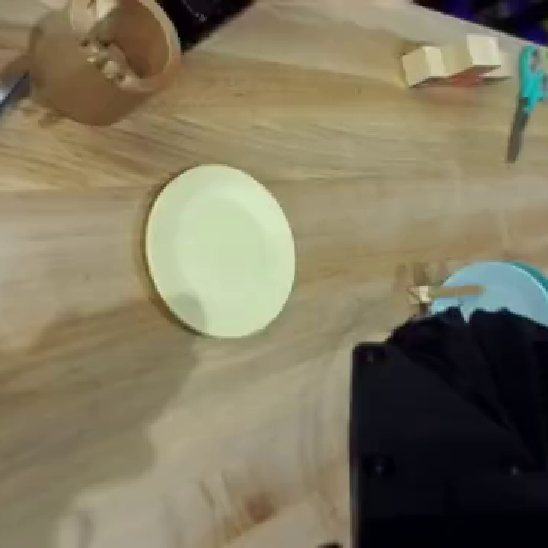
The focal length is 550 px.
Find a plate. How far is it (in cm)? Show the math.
Pixel: (218, 245)
Endpoints: (219, 166), (219, 337)
Size in the image = 337 - 166 = 171 px
Actual size ≈ 11.3 cm
Distance from the camera = focal length × actual size / size in the image = 550 × 11.3 / 171 = 36.3 cm
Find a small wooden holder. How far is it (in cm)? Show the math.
Pixel: (104, 40)
Endpoints: (31, 62), (178, 62)
Size in the image = 178 - 31 = 147 px
Actual size ≈ 7.6 cm
Distance from the camera = focal length × actual size / size in the image = 550 × 7.6 / 147 = 28.4 cm
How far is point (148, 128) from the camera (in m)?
0.345
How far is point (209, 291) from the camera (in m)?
0.357
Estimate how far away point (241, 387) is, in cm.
37.0
